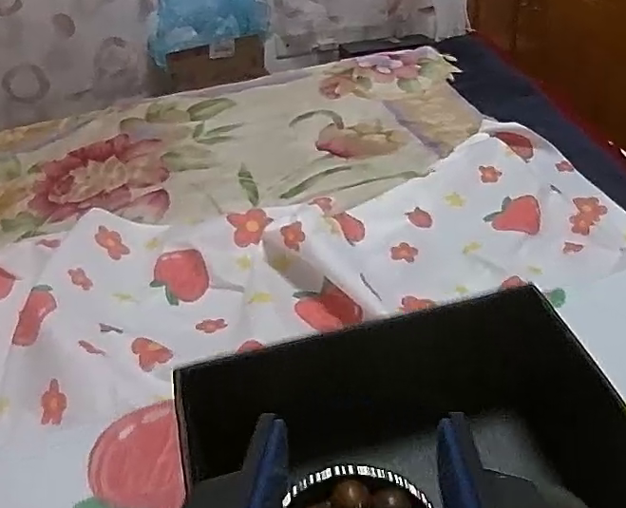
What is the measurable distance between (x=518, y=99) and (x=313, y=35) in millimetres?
1065

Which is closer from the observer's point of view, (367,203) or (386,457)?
(386,457)

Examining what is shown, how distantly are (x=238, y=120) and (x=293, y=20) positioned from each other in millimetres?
975

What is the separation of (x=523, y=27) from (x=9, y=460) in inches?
78.94

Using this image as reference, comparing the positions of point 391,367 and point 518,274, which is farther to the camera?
point 518,274

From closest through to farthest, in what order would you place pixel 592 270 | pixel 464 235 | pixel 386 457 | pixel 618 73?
pixel 386 457
pixel 592 270
pixel 464 235
pixel 618 73

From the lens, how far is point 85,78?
70.98 inches

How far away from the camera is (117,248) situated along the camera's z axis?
2.489 ft

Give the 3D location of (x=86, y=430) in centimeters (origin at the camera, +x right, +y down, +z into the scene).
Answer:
(-9.9, 7.4, 23.1)

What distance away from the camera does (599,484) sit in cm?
16.5

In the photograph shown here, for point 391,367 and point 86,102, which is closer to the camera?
point 391,367

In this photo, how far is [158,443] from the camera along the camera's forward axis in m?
0.224

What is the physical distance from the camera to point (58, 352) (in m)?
0.521

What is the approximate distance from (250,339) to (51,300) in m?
0.223

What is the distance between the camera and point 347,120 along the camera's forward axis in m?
1.086

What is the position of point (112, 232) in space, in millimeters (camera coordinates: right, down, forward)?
(-279, -32, 781)

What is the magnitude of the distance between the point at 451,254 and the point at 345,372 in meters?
0.538

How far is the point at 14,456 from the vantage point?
221 millimetres

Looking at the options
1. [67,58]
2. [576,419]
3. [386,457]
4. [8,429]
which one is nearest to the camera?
[576,419]

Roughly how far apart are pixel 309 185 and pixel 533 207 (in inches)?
13.66

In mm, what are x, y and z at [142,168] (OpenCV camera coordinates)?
(-301, -152, 998)

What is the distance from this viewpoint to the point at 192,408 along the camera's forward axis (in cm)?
17.9

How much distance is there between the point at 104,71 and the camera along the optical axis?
1815 millimetres
